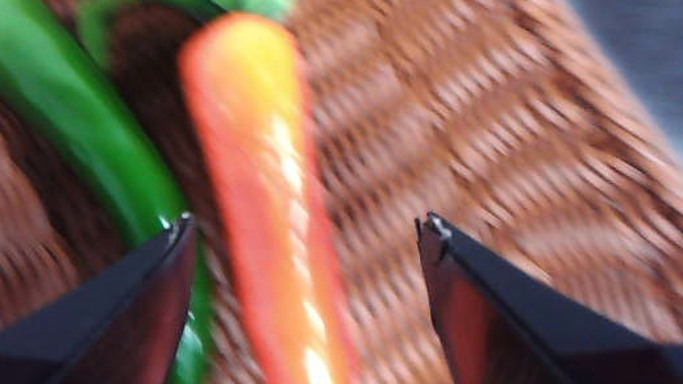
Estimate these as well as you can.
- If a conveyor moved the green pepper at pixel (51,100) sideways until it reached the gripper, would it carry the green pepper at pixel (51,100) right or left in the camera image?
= right
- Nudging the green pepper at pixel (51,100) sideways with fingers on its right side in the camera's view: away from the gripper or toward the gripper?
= away from the gripper
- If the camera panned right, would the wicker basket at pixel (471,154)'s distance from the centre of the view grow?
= no
